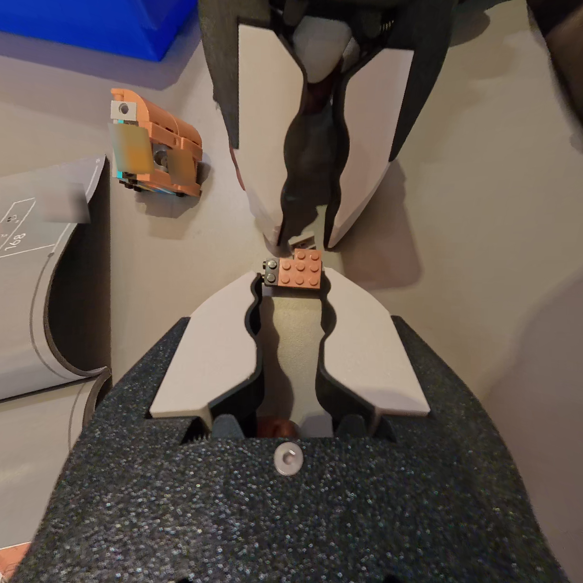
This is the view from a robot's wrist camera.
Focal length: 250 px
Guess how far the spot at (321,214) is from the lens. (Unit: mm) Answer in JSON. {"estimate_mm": 168}
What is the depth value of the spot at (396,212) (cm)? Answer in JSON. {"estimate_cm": 16.5}
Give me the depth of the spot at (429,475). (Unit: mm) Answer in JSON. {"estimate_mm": 47}
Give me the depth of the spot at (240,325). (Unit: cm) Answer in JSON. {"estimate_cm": 8.9}
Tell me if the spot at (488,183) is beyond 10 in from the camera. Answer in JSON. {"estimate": false}
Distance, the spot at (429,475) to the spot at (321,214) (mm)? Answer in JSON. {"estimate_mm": 149}
